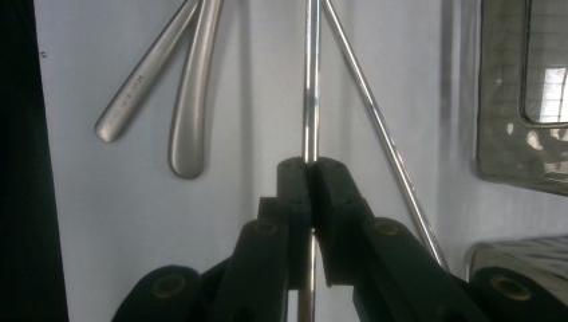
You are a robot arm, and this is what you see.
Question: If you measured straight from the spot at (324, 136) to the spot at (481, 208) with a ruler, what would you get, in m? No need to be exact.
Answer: Approx. 0.12 metres

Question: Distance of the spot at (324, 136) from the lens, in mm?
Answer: Approx. 167 millimetres

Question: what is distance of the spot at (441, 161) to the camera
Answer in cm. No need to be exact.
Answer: Approx. 18 centimetres

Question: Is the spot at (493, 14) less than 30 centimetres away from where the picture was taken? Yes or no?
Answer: Yes

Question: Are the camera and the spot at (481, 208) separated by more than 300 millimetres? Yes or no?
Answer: No

